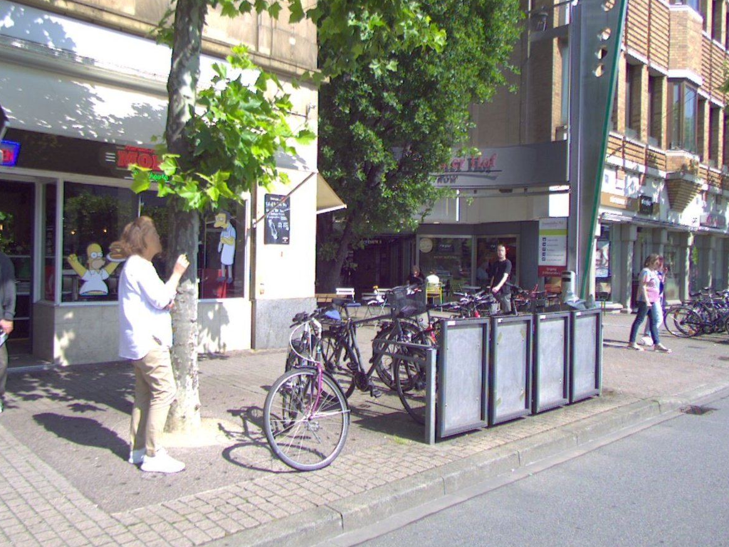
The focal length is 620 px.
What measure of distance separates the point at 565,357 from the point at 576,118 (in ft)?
37.7

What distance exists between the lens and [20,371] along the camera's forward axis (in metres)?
6.83

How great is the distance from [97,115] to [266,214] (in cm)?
297

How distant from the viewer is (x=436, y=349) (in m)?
5.11

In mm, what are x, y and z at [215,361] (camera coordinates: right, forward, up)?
(-2028, 8259, -1151)

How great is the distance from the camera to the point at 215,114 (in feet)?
14.7

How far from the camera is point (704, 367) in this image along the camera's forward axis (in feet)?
33.9

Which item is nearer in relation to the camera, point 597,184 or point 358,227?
point 358,227

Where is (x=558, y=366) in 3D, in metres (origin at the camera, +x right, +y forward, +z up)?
(1.93, 6.59, -0.90)

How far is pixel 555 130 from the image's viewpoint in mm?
17984

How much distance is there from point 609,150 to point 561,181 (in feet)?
7.88

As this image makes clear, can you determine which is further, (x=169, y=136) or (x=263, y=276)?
(x=263, y=276)

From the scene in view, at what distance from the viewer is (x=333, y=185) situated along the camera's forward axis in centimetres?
1302

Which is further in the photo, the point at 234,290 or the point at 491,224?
the point at 491,224

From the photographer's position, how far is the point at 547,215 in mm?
17583

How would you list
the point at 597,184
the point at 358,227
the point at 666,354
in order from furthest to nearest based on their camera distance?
1. the point at 597,184
2. the point at 358,227
3. the point at 666,354

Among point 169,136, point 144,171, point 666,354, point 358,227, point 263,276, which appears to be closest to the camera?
point 144,171

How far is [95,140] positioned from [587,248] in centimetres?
1341

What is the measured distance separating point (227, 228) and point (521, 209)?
11.8m

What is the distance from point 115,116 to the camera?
6.97 meters

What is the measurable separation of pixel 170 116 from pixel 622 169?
1654 cm

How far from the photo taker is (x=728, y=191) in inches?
1013

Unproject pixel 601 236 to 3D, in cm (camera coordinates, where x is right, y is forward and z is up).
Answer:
(688, 1927, 106)
